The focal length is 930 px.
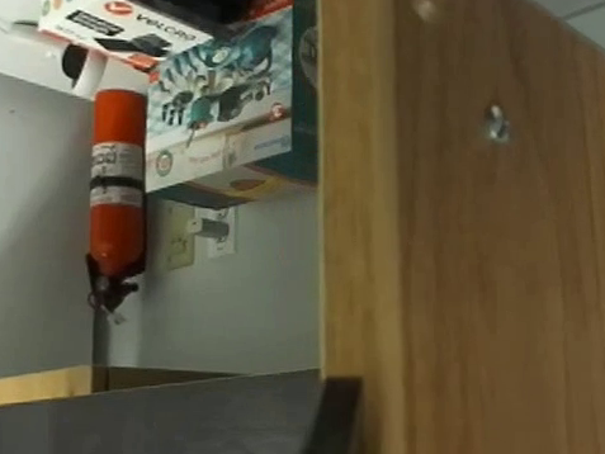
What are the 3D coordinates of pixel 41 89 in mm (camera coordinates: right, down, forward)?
(-415, -219, 1601)

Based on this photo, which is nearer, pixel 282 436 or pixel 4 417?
pixel 282 436

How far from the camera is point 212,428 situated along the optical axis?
1.597 ft

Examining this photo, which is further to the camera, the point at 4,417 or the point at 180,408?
the point at 4,417

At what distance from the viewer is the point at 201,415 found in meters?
0.49

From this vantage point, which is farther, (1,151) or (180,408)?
(1,151)

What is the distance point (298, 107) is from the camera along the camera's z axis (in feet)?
3.87

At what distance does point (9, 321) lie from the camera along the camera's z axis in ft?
4.98

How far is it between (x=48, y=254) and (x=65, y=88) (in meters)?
0.27

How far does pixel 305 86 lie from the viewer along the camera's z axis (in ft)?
3.91

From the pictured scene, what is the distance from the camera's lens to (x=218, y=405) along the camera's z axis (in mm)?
487

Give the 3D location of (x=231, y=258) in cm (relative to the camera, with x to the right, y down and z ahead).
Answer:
(-10.6, 4.9, 146.9)

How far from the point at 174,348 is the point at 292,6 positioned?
2.026ft

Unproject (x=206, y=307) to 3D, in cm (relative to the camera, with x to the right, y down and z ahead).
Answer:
(-14.8, 12.9, 149.8)

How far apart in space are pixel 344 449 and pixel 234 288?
1339mm

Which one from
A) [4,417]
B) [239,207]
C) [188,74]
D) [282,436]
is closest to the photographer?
[282,436]

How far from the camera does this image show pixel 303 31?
120.2 cm

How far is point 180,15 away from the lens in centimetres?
119.7

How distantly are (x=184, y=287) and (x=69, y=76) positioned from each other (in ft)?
1.20

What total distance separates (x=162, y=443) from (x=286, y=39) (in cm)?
76.2

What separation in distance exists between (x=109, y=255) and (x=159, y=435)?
1.05 meters

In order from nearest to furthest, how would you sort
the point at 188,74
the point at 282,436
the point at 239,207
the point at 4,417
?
the point at 282,436 < the point at 4,417 < the point at 188,74 < the point at 239,207

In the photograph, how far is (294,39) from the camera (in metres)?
1.19
